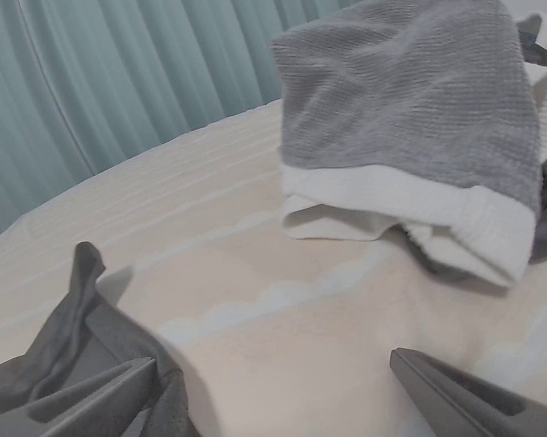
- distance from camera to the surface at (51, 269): 8.7 inches
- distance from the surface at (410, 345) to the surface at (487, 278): 1.4 inches
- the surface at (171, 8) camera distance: 37.7 inches
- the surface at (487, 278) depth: 2.8 inches
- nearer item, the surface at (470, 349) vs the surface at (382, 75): the surface at (470, 349)
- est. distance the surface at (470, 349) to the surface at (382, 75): 5.8 inches
